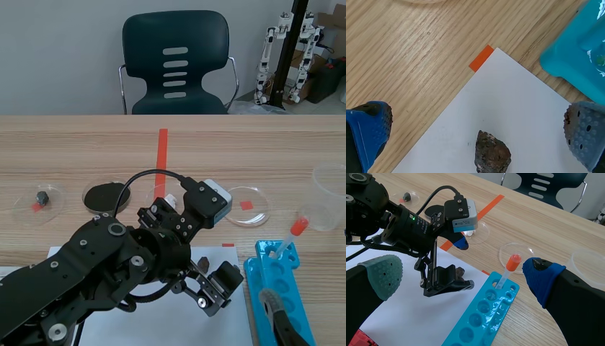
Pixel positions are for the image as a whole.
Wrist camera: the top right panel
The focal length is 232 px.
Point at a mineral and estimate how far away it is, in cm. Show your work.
Position in the image: (492, 156)
Opposite edges: (474, 157), (510, 158)
Span in pixels = sqrt((510 - 474)^2 + (158 - 157)^2) = 36 px
Actual span ≈ 1.9 cm
Depth = focal length * actual span / span in pixels = 232 * 1.9 / 36 = 12.2 cm
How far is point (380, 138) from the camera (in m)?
0.101
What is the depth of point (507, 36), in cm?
14.8
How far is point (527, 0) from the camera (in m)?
0.153
